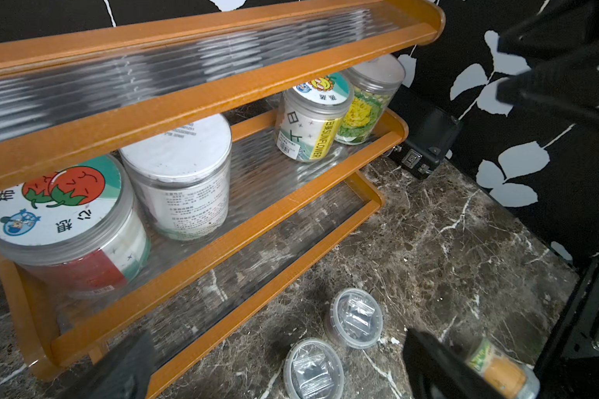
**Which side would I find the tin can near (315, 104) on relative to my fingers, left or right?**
right

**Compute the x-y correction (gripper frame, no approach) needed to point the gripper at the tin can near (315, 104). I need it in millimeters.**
right 39 mm, up 43 mm

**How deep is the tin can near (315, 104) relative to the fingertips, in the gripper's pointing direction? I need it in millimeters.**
roughly 232 mm

